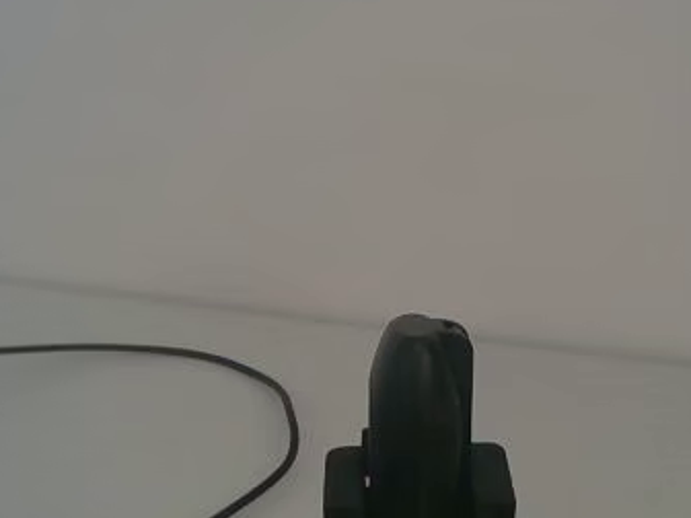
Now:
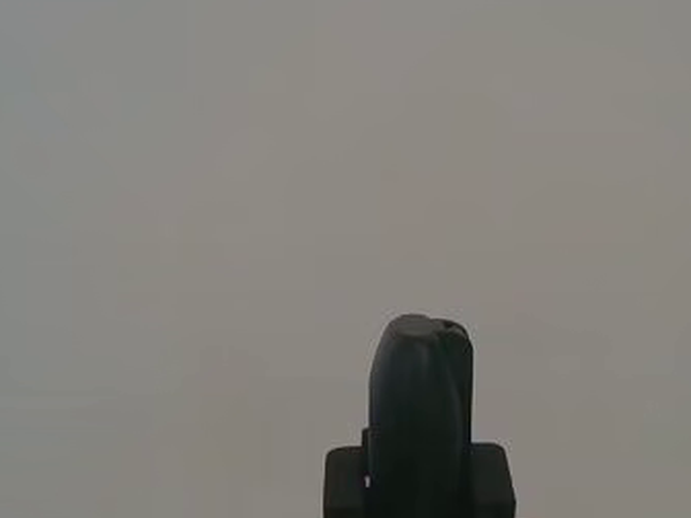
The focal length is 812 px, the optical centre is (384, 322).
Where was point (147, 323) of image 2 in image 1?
[119, 56]
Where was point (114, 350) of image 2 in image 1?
[85, 83]
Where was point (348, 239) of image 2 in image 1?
out of view
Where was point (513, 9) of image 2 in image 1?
out of view
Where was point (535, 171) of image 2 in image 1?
out of view
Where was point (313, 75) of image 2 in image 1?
out of view
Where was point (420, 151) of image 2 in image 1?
out of view
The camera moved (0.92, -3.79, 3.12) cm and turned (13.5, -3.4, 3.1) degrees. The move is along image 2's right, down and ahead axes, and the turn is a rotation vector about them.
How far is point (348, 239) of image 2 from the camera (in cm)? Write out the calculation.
In image 1: out of view, so can't triangulate
Depth by eye ≈ 48.1 cm
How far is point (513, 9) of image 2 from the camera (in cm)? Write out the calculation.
In image 1: out of view, so can't triangulate
Depth by eye ≈ 42.3 cm
